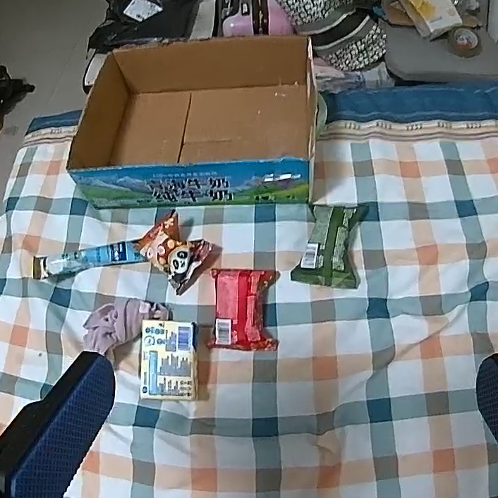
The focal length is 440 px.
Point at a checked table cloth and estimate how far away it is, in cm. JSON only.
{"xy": [439, 316], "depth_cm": 57.7}
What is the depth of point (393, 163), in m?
0.694
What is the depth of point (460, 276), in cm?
60.0
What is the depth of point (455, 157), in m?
0.693
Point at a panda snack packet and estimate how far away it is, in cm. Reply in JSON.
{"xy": [180, 254], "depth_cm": 59.3}
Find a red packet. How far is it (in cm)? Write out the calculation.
Pixel: (240, 308)
Endpoints: (243, 269), (243, 350)
Apparent span = 350 - 269 = 81 px
Physical span ≈ 10.9 cm
Depth = focal length · physical span / apparent span = 440 · 10.9 / 81 = 59.2 cm
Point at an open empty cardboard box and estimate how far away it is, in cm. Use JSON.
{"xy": [199, 119], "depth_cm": 74.4}
